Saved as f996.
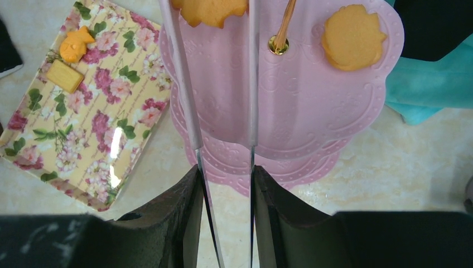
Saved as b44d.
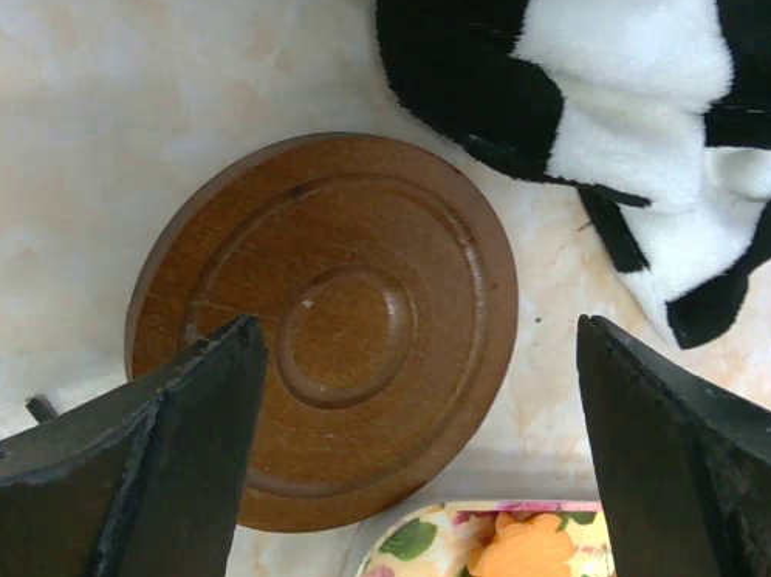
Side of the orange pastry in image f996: left.
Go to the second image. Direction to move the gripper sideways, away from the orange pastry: left.
